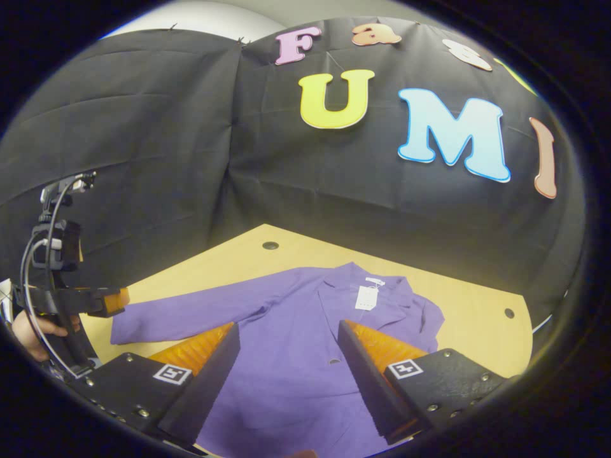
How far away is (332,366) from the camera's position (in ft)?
0.782

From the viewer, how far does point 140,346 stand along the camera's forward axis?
0.202 metres

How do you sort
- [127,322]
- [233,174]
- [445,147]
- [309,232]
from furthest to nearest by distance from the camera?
[233,174], [309,232], [445,147], [127,322]

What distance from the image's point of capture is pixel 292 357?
0.845 feet

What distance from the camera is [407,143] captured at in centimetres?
50.2

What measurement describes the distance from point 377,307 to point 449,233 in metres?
0.348

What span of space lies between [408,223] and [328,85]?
1.995ft

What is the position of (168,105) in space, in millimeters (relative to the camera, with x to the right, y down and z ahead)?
(-598, -655, 602)

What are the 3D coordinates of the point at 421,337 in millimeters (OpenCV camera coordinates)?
(224, 225, 286)

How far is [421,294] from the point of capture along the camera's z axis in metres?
0.443

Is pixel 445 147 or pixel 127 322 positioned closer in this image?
pixel 127 322

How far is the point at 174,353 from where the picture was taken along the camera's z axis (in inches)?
2.96

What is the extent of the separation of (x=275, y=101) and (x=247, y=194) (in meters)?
0.496

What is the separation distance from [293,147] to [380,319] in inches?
26.73

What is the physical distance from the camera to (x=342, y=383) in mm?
202

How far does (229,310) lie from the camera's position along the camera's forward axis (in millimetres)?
331

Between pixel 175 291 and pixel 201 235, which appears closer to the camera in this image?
pixel 175 291
